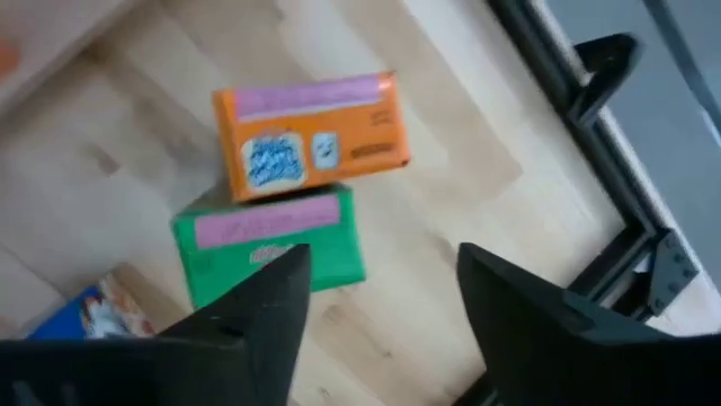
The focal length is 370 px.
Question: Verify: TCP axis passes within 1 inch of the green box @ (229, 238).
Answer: No

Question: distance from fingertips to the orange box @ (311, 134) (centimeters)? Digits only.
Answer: 6.3

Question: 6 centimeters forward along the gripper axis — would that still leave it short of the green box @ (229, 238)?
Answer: No

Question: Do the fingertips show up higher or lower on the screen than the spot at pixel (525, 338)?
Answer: Higher

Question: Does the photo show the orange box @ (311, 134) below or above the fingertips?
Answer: Above

